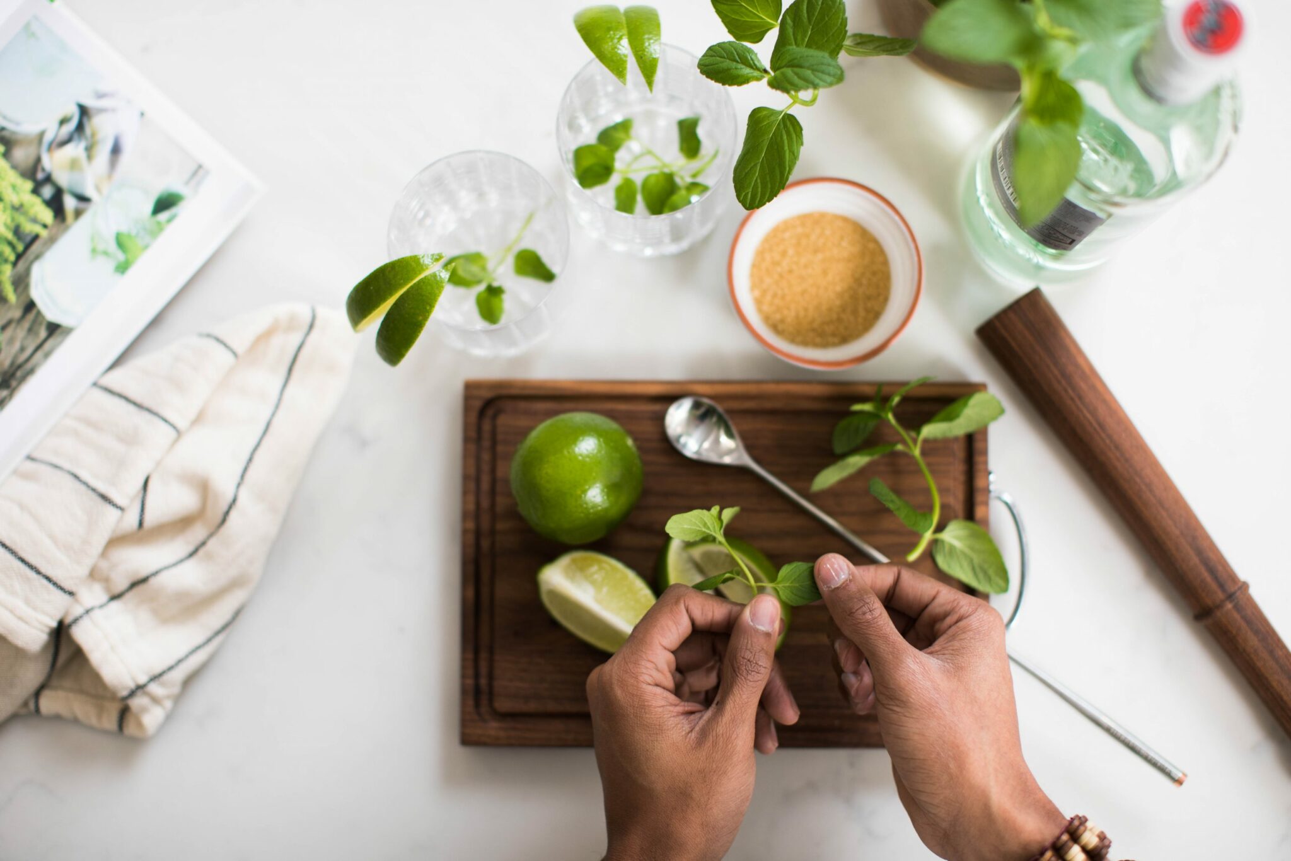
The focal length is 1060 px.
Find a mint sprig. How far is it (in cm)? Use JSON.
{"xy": [945, 423], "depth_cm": 46.4}
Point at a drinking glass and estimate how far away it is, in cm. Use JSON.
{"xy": [652, 133], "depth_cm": 51.7}
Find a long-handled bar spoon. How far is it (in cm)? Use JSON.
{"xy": [730, 449], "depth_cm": 49.1}
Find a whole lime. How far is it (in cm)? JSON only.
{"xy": [576, 476], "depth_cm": 44.1}
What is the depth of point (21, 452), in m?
0.49
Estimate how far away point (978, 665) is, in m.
0.42
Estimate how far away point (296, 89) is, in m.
0.52
